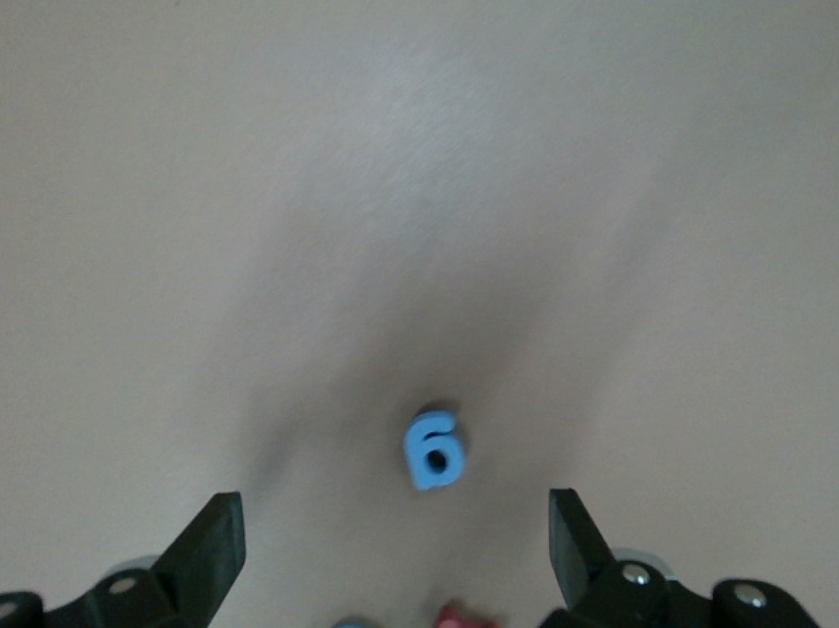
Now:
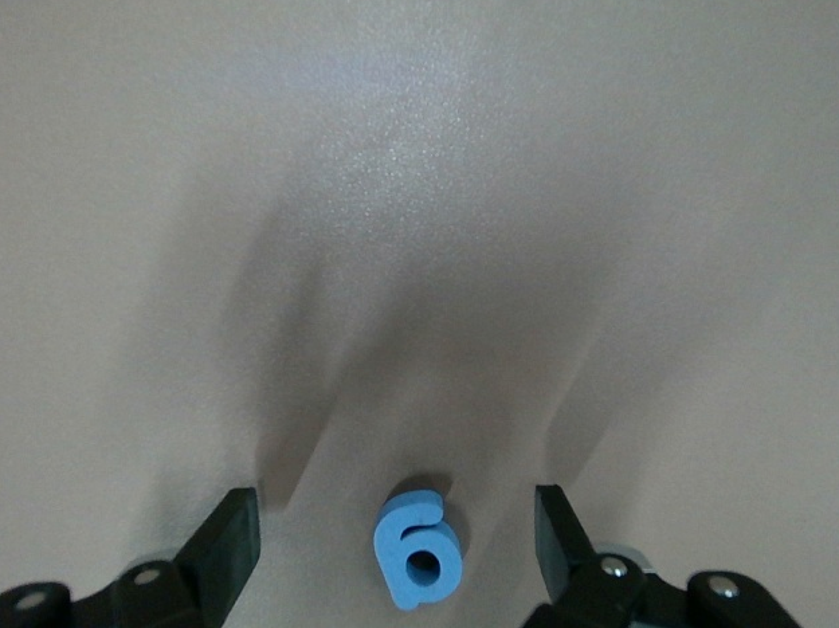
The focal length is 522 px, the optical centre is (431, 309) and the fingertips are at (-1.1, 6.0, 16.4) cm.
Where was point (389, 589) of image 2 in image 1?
[412, 475]
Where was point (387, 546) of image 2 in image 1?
[412, 445]
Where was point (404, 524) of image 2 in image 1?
[426, 430]
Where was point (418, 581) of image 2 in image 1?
[432, 471]
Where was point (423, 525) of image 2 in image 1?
[439, 432]
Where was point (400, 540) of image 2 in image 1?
[422, 441]
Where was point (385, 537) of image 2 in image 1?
[412, 439]
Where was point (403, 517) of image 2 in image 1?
[426, 426]
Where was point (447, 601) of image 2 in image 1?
[451, 486]
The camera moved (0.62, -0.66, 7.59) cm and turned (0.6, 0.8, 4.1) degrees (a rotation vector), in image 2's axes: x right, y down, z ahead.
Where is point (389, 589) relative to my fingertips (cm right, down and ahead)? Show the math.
Match in image 1: (412, 475)
Lens distortion: small
Corrected for the turn = (412, 475) rotated by (-0.6, -0.8, -4.1) degrees = (417, 482)
Parallax in y = 482 - 589 = -107 px
Pixels from centre = 482 - 309 = 173 px
Depth = (focal length · move down - pixels from centre · move ahead) / parallax = (522 · (-0.66) - 173 · 7.59) / (-107) = (-344.52 - 1313.07) / (-107) = -1657.59 / (-107) = 15.5 cm
Right of the camera = (x - centre x) · depth / focal length = (389 - 431) · 15.5 / 522 = -1.2 cm
Down from the camera = (y - centre y) · depth / focal length = (589 - 309) · 15.5 / 522 = 8.3 cm
From the fingertips = (right, down, depth) - fingertips = (-1.2, 8.3, 15.5) - (-1.1, 6.0, 16.4) = (-0.1, 2.3, -0.9) cm
Between the fingers? no
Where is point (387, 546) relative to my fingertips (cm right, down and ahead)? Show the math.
Match in image 1: (412, 445)
Lens distortion: small
Corrected for the turn = (412, 445) rotated by (-0.6, -0.8, -4.1) degrees = (415, 452)
Parallax in y = 452 - 546 = -94 px
Pixels from centre = 452 - 309 = 143 px
Depth = (focal length · move down - pixels from centre · move ahead) / parallax = (522 · (-0.66) - 143 · 7.59) / (-94) = (-344.52 - 1085.37) / (-94) = -1429.89 / (-94) = 15.2 cm
Right of the camera = (x - centre x) · depth / focal length = (387 - 431) · 15.2 / 522 = -1.3 cm
Down from the camera = (y - centre y) · depth / focal length = (546 - 309) · 15.2 / 522 = 6.9 cm
From the fingertips = (right, down, depth) - fingertips = (-1.3, 6.9, 15.2) - (-1.1, 6.0, 16.4) = (-0.2, 0.9, -1.2) cm
Between the fingers? yes
